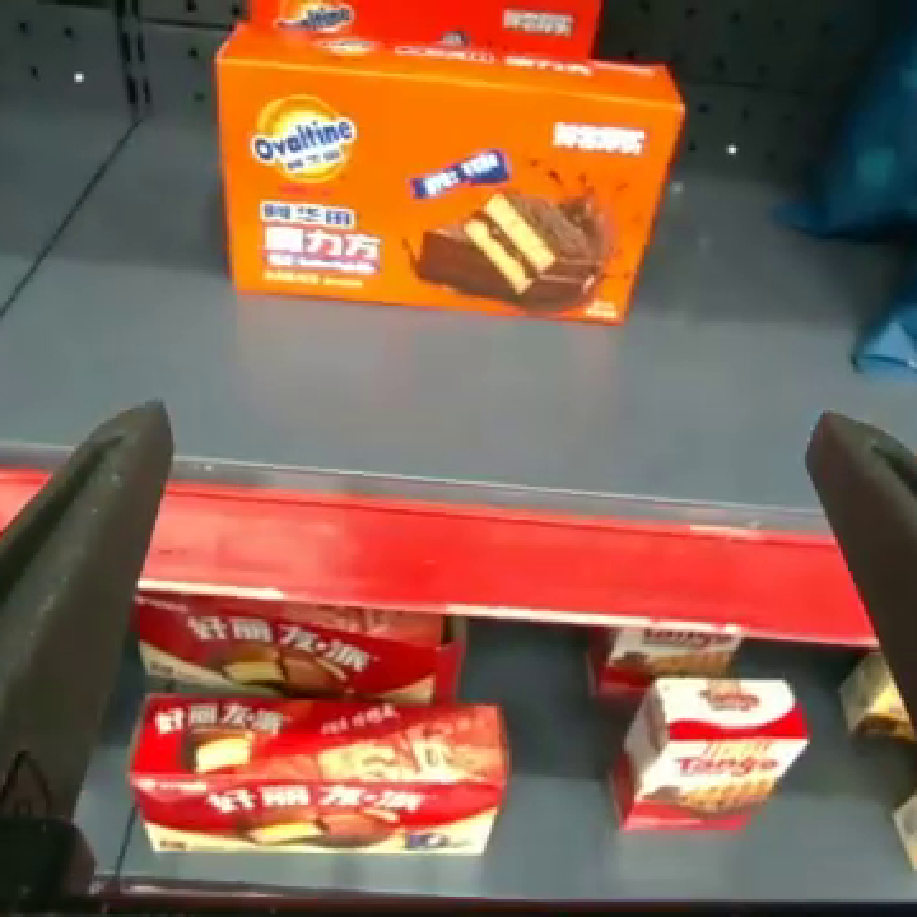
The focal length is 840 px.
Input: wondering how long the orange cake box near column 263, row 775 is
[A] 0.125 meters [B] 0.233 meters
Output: B
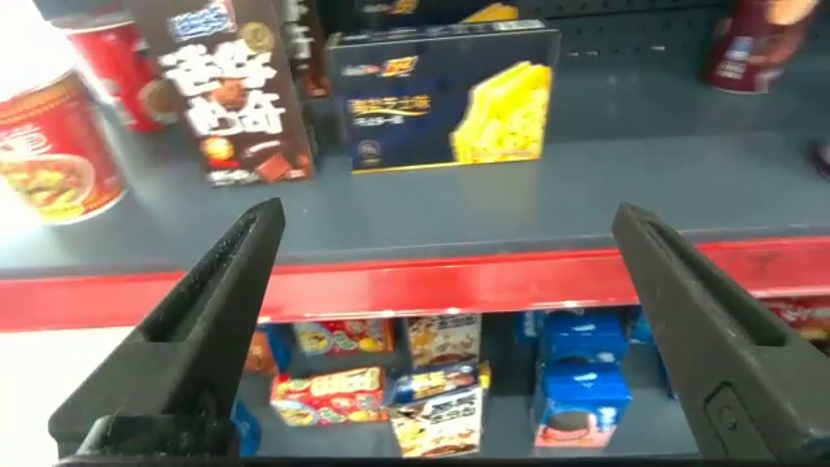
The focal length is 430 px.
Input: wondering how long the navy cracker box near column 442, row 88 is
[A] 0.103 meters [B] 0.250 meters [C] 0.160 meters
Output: C
